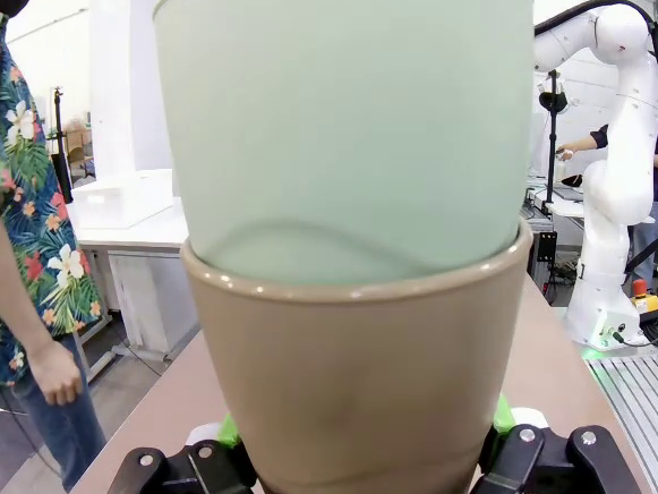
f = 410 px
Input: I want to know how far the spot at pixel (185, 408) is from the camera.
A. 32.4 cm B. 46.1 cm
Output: B. 46.1 cm
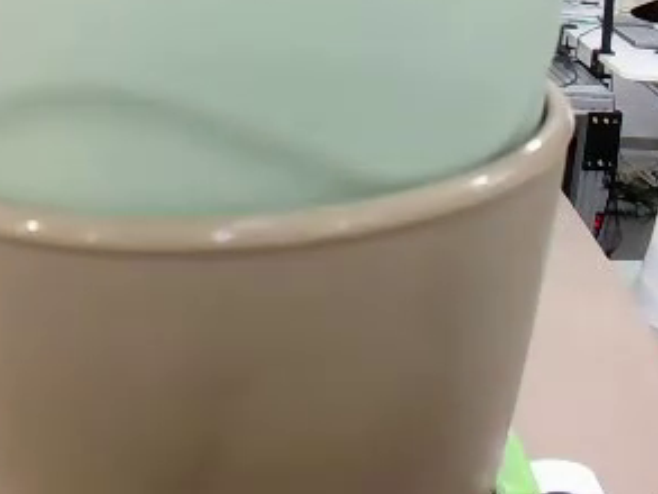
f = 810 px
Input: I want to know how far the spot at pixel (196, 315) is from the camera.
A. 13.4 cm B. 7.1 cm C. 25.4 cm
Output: B. 7.1 cm
